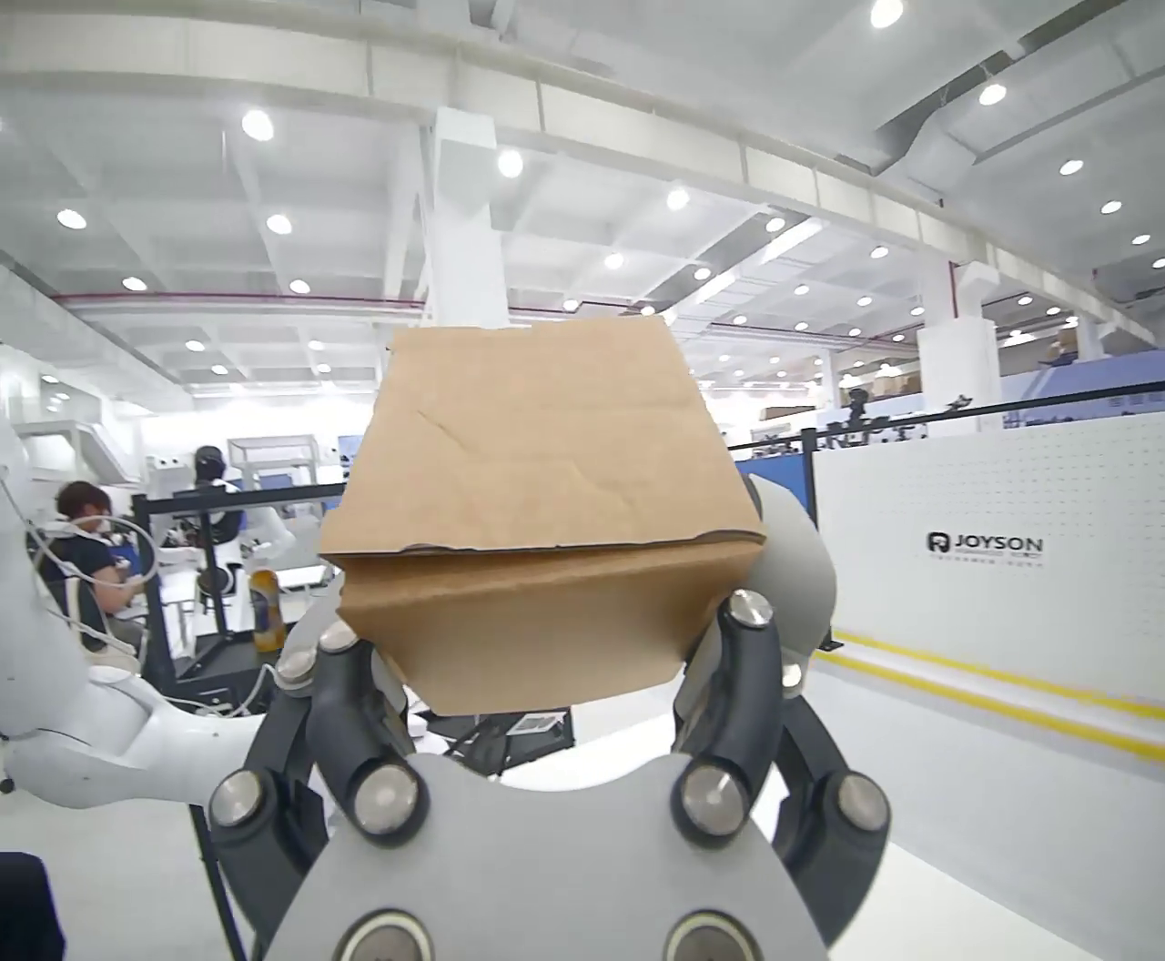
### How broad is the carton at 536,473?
approximately 8.4 centimeters

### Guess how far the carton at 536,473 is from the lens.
approximately 9.3 centimeters

